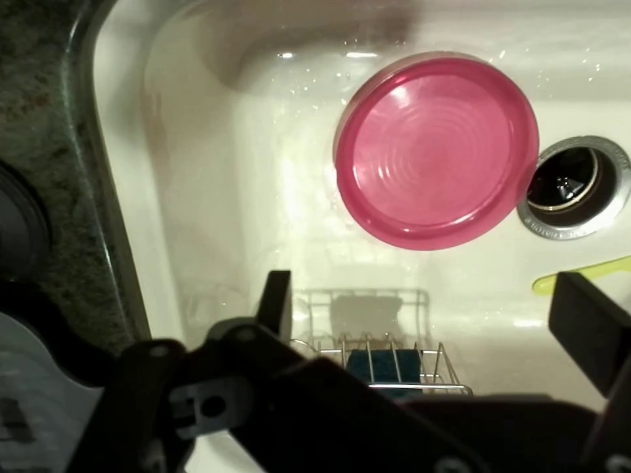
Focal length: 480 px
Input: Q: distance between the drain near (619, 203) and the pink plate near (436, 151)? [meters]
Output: 0.199 m
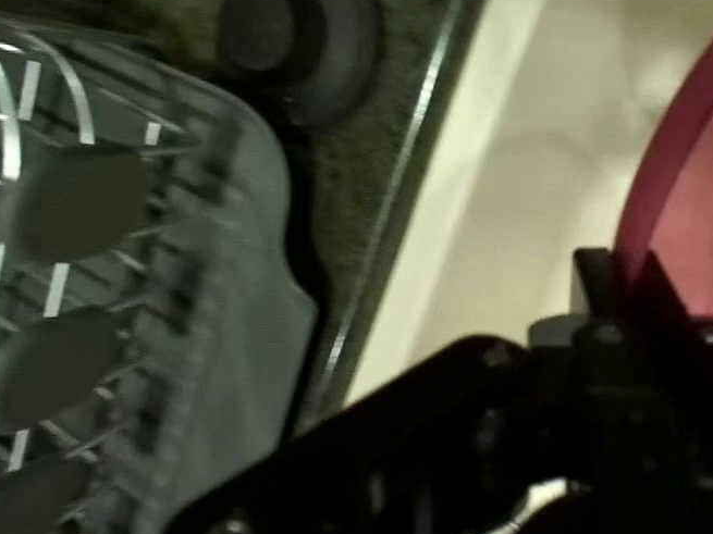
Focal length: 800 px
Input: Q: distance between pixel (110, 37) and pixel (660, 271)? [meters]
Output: 0.277 m
